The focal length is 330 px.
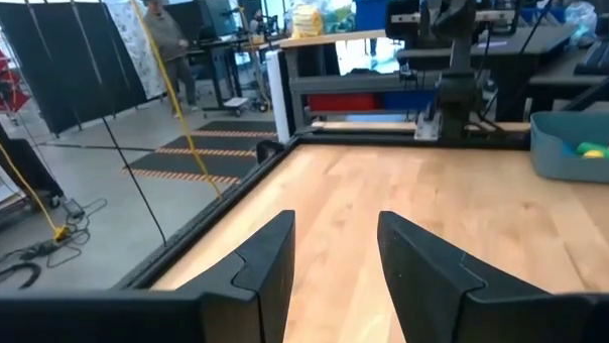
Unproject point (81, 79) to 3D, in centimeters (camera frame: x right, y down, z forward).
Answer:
(-339.3, -140.1, 495.5)

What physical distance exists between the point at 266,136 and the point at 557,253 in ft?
11.21

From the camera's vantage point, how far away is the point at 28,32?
4.35 m

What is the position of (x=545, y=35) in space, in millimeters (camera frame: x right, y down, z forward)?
(843, -473, 1125)

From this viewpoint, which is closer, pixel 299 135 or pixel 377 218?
pixel 377 218

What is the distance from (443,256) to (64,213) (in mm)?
3237

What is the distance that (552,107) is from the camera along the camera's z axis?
35.67 inches

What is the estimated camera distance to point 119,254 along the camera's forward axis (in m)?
2.01

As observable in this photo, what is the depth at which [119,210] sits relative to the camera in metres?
2.54

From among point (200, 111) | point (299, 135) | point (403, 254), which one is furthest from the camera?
point (200, 111)

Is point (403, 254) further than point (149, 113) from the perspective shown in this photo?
No

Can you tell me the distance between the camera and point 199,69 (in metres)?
5.07

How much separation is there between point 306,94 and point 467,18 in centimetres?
232.0

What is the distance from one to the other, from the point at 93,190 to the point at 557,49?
3.40 metres

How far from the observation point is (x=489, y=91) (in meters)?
1.01

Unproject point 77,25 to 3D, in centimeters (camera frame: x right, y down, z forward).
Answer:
(-339.2, -217.3, 486.8)

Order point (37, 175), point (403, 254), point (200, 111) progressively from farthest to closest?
point (200, 111) > point (37, 175) > point (403, 254)

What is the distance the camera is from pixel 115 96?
5.44m

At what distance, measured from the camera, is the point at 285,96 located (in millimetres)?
2750

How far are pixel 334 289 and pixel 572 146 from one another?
21.82 inches

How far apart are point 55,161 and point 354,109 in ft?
11.63

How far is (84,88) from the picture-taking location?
16.393ft

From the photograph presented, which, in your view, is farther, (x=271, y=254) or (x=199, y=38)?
(x=199, y=38)
